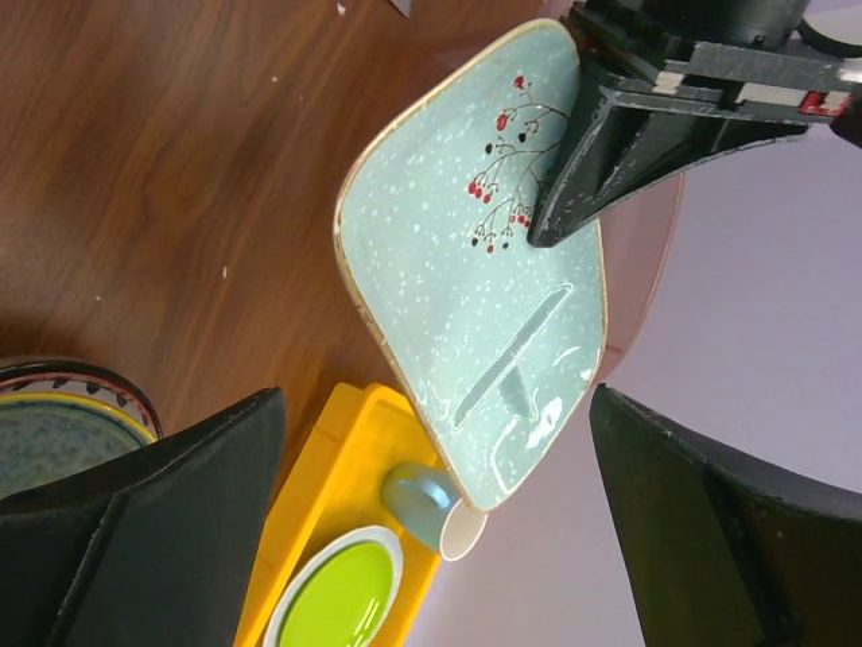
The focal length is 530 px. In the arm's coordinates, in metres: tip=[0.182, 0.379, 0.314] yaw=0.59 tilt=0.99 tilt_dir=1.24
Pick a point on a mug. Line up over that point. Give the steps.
Mug: pixel (420, 495)
Spot straight below the gripper: (72, 256)
Error right in the image ≈ 0.248 m
Error up in the image ≈ -0.290 m
Image right, in the arm's axes = (cos(yaw), sin(yaw)) = (cos(0.59), sin(0.59)) = (0.831, 0.556)
Image up, in the arm's axes = (-sin(yaw), cos(yaw)) = (-0.556, 0.831)
Move = error right × image right + error up × image up = 0.248 × (0.831, 0.556) + (-0.290) × (-0.556, 0.831) = (0.367, -0.103) m
Goal = tip + move = (0.182, 0.379) + (0.367, -0.103) = (0.549, 0.276) m
Distance to move = √(0.367² + (-0.103)²) = 0.381 m
Lined up before the move (within 0.02 m)? 0.381 ≥ 0.02, so no
